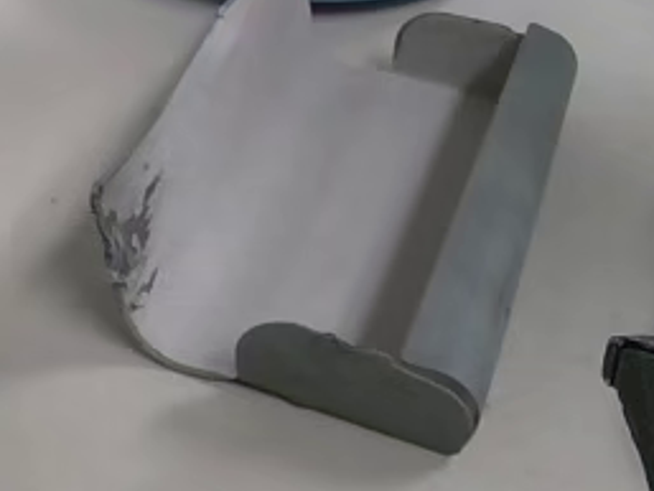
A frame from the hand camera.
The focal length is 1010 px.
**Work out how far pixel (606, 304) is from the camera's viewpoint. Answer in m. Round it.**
I'd estimate 0.27m.

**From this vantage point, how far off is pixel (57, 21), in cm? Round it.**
The depth is 35cm.

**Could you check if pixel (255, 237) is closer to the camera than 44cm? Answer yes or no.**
yes

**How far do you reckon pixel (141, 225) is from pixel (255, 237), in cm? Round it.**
Around 5cm, point to point.

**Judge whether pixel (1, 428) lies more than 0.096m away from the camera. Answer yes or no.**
yes

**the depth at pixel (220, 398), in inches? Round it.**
It's 9in away.

